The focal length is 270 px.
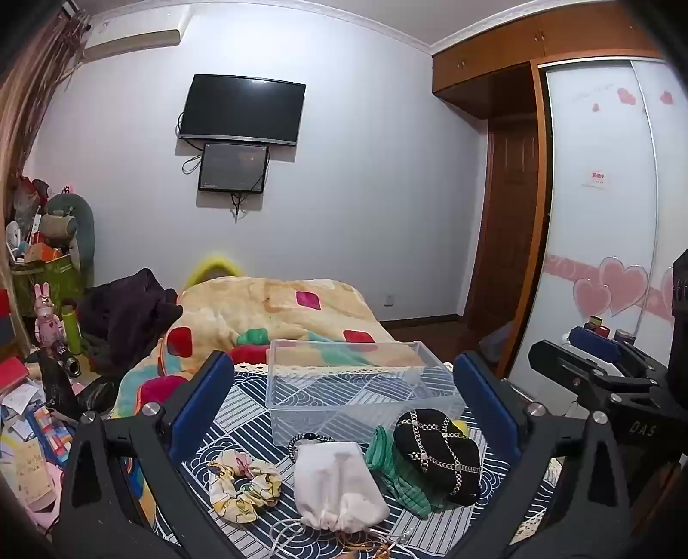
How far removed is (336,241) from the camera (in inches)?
68.52

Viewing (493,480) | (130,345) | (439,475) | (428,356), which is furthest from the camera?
(130,345)

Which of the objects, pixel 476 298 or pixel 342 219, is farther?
pixel 476 298

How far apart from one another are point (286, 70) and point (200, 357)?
1684 millimetres

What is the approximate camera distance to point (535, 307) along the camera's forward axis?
44.41 inches

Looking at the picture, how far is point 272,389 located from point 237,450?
0.290 feet

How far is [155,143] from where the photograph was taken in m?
1.11

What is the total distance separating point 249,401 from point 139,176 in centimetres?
154.3

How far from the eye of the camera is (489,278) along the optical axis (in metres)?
2.06

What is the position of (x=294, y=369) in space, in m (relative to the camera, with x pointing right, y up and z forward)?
(-0.083, -0.149, 0.411)

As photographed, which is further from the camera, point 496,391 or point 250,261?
point 250,261

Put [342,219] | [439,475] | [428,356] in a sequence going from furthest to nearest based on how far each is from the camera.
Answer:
[342,219] > [428,356] > [439,475]

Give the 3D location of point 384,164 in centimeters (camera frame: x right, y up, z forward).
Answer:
(27.7, 79.3, 172.2)

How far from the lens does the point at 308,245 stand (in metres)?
1.67

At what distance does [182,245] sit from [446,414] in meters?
1.57

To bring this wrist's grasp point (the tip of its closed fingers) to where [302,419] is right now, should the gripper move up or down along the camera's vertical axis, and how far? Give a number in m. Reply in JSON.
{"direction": "down", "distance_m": 0.115}

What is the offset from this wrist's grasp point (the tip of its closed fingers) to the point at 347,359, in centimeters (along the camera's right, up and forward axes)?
(0.4, -10.1, 29.8)

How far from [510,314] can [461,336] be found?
47.8cm

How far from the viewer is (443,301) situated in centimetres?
231.2

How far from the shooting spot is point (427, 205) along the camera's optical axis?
6.422ft

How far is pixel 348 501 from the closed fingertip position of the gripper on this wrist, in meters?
0.15

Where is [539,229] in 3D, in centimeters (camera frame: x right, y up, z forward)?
(98.9, 24.5, 106.1)

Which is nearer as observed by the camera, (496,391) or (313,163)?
(496,391)

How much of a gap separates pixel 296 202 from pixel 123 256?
1168 millimetres

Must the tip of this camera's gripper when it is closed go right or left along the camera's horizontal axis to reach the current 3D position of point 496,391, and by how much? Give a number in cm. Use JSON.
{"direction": "right", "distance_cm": 5.8}

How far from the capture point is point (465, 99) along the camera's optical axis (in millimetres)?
1644

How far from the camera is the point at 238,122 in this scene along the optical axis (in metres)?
1.23
